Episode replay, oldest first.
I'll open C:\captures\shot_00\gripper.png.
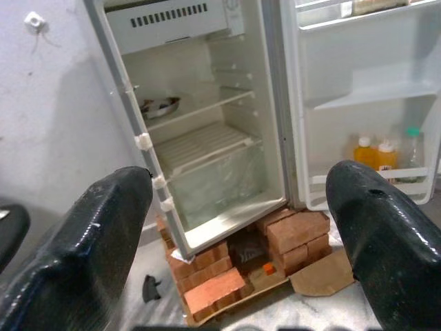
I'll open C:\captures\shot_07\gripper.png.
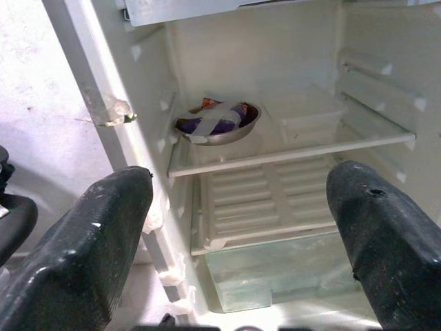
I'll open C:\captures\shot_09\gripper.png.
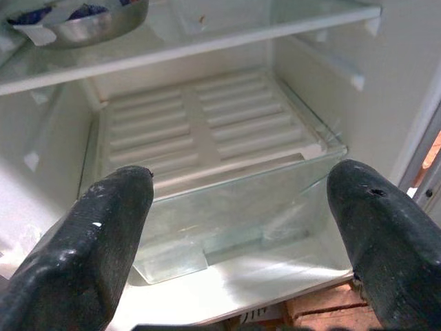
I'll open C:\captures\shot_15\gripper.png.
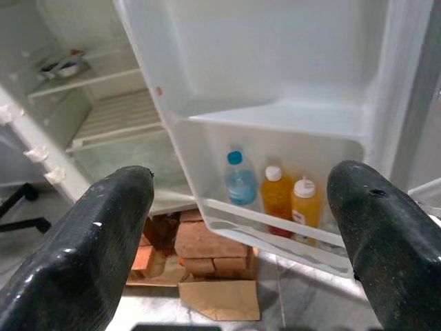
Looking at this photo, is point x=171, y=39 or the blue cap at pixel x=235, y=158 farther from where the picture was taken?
blue cap at pixel x=235, y=158

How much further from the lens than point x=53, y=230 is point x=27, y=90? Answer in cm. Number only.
64.4

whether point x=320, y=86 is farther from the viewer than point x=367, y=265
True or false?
true

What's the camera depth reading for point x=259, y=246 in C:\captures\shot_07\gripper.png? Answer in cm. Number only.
51.9

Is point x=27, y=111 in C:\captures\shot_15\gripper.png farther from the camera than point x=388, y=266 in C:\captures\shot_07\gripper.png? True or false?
true

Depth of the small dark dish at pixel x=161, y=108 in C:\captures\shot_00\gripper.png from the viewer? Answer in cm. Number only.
87.0

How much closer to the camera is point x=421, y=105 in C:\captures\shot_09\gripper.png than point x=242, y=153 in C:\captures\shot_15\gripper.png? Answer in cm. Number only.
29.8

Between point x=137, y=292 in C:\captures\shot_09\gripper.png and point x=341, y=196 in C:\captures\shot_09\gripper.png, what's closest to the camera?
point x=341, y=196 in C:\captures\shot_09\gripper.png

